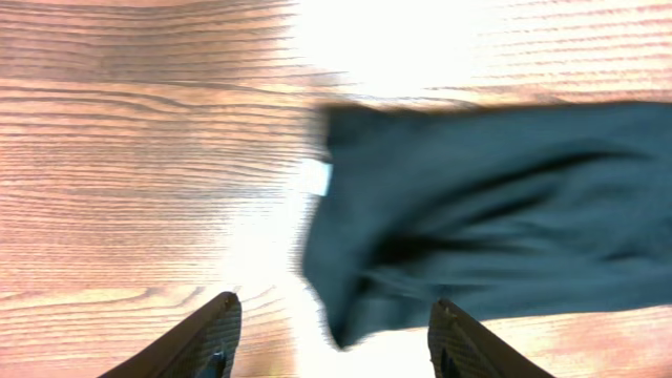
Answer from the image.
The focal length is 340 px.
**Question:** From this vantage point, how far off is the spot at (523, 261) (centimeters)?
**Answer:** Around 30.3 cm.

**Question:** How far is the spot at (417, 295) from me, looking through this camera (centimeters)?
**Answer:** Around 30.3 cm.

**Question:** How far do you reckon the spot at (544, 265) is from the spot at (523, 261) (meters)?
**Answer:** Around 0.024 m.

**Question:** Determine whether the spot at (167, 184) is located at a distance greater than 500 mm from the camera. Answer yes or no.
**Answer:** No.

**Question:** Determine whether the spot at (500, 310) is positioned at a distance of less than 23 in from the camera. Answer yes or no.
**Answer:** Yes.

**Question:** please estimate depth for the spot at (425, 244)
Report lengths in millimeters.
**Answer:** Around 283 mm.

